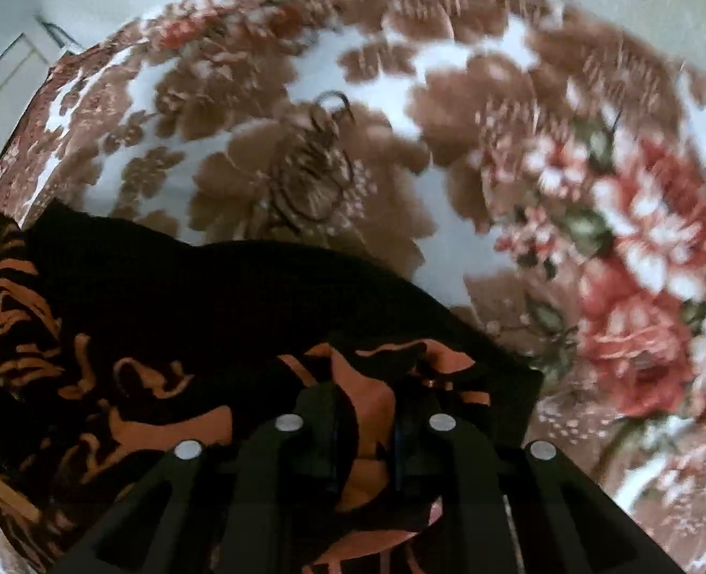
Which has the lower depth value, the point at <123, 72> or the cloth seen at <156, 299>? cloth seen at <156, 299>
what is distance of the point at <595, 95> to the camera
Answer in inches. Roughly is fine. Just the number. 9
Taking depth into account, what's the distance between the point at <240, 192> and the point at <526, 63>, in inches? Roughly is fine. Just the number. 12
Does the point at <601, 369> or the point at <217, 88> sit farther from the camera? point at <217, 88>
